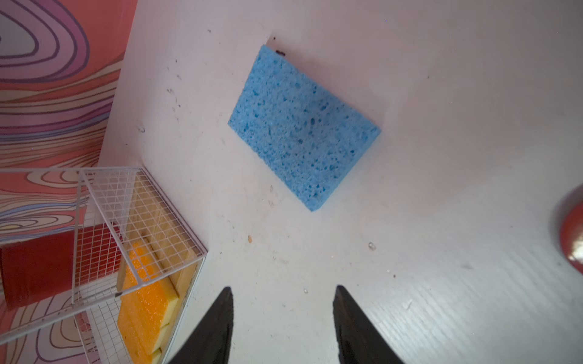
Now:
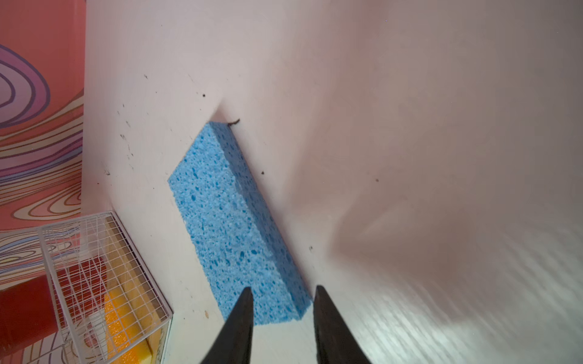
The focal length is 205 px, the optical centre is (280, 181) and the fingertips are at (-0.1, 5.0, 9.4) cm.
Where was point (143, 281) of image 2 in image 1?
[176, 225]
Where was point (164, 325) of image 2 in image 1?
[198, 260]
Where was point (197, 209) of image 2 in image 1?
[261, 122]
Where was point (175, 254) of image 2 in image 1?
[220, 190]
